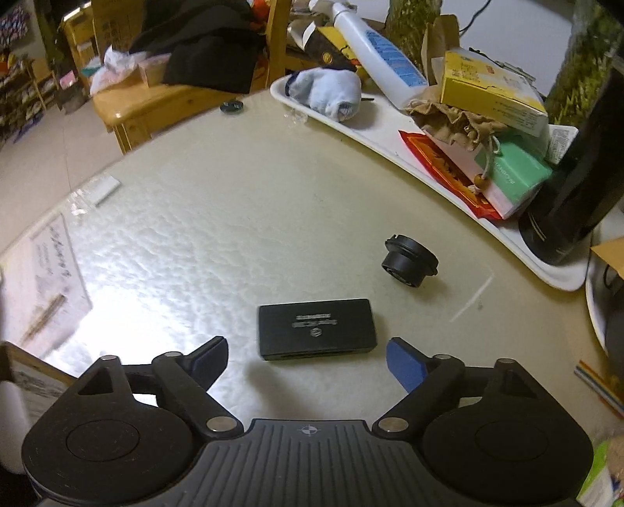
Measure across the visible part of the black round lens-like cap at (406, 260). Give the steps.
Real size ≈ 3.5 cm
Opposite edges: (384, 244), (427, 276)
Apparent size = √((427 - 384)² + (276 - 244)²) = 54 px
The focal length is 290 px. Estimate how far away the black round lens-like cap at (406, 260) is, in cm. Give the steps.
Distance from the camera = focal length × real size / apparent size = 290 × 3.5 / 54 = 18.8 cm
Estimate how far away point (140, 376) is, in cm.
7.4
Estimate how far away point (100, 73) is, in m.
0.443
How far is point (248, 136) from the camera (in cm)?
29.1
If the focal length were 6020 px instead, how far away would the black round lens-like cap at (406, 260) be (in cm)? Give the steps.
Distance from the camera = focal length × real size / apparent size = 6020 × 3.5 / 54 = 390.2 cm
